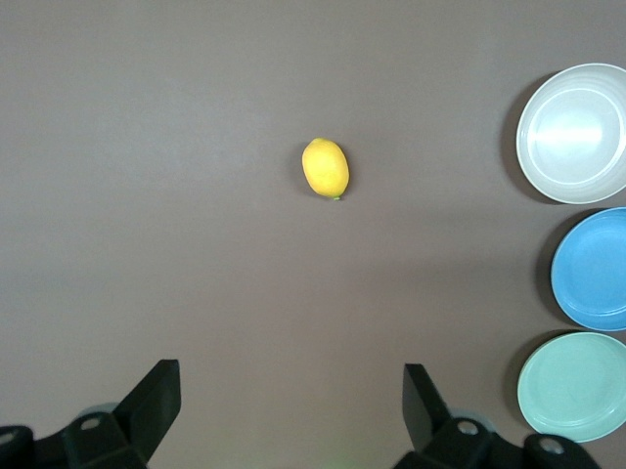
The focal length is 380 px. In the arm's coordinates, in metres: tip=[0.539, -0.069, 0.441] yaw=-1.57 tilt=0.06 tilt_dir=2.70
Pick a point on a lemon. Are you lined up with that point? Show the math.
Lemon: at (325, 165)
Where the gripper would land: (317, 237)
Offset right in the picture ≈ 0.015 m
Offset up in the picture ≈ 0.109 m
Picture right, in the arm's axes = (cos(yaw), sin(yaw)) = (cos(-1.57), sin(-1.57)) = (0.001, -1.000)
Picture up, in the arm's axes = (-sin(yaw), cos(yaw)) = (1.000, 0.001)
Move = offset right × picture right + offset up × picture up = 0.015 × (0.001, -1.000) + 0.109 × (1.000, 0.001) = (0.109, -0.015) m
Target = tip + move = (0.539, -0.069) + (0.109, -0.015) = (0.648, -0.084) m
Distance to move = √(0.109² + (-0.015)²) = 0.110 m
Lined up (within 0.02 m)? 0.110 ≥ 0.02, so no
